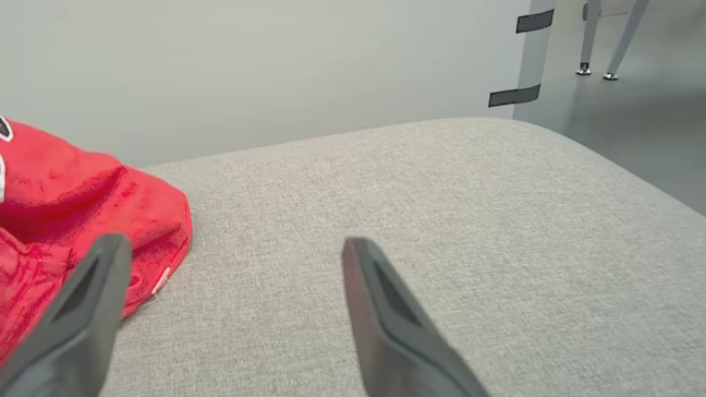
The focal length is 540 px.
- how much farther is the surface at (640, 127) compared to the surface at (598, 194)
(Unit: centimetres) Tell me briefly.
- Depth difference is 111.8 centimetres.
- The surface at (685, 107) is how far from the camera in centimetres? Tell me briefly.
- I'd say 160.3 centimetres.
- How far from the surface at (452, 249) is the surface at (640, 127) in centimetres? Tell me briefly.
- They're about 136.3 centimetres apart.
- The surface at (452, 249): less than 70 centimetres from camera?
- Yes
- distance from camera to the surface at (92, 319) in centimetres? Tell me briefly.
- Roughly 7.7 centimetres from the viewpoint.
- I need to know: is the surface at (281, 38) over 51 centimetres from the camera?
- Yes
- Please report the distance between the lens and the surface at (269, 29). (Unit: centimetres) Tell me briefly.
- It's roughly 63.0 centimetres from the lens.
